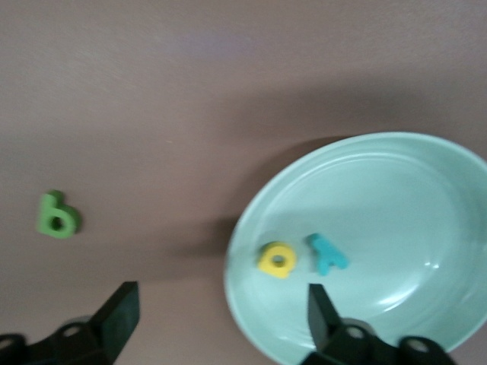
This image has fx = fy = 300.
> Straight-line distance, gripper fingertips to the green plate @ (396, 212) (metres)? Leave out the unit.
0.133
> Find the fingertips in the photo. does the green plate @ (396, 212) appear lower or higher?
higher
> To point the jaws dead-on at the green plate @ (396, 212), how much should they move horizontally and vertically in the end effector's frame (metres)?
right by 0.119, then up by 0.034
